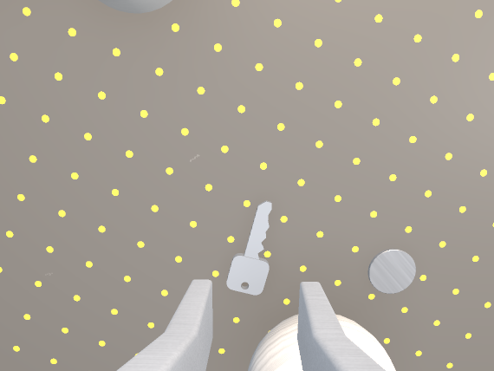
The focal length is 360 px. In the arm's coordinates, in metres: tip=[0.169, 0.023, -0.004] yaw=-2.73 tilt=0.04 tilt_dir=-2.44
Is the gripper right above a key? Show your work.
Key: at (250, 259)
Where the gripper would land: (252, 254)
Gap right in the image ~ -0.001 m
Gap up in the image ~ -0.003 m
Image right, in the arm's axes = (cos(yaw), sin(yaw)) = (cos(-2.73), sin(-2.73)) = (-0.916, -0.400)
Image up, in the arm's axes = (-sin(yaw), cos(yaw)) = (0.400, -0.916)
Move = gap right * image right + gap up * image up = -0.001 * (-0.916, -0.400) + (-0.003) * (0.400, -0.916) = (0.000, 0.003) m
Target = tip + move = (0.169, 0.023) + (0.000, 0.003) = (0.169, 0.026) m
Distance to move = sqrt(0.000**2 + 0.003**2) = 0.003 m
Lined up (within 0.02 m)? 0.003 < 0.02, so yes
